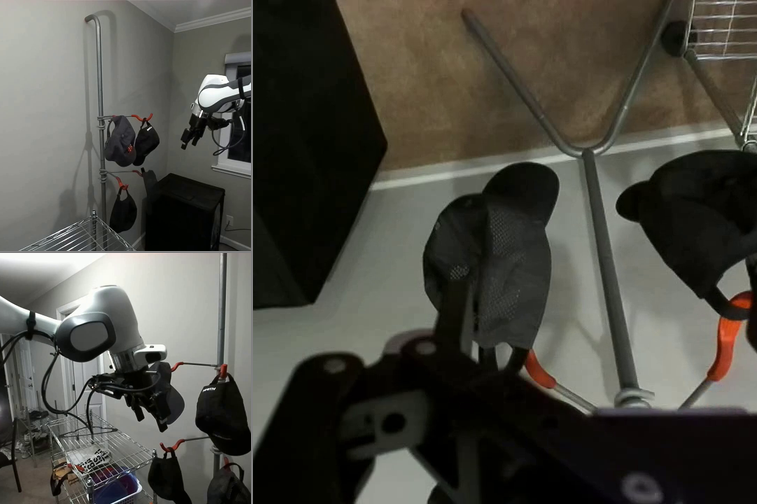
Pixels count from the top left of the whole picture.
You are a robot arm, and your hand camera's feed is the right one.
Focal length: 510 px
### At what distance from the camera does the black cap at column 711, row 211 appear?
Estimated at 1.8ft.

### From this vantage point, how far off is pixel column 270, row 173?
3.4ft, roughly.

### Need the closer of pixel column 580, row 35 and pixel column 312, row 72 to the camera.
pixel column 312, row 72

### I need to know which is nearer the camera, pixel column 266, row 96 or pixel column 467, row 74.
Pixel column 266, row 96 is in front.

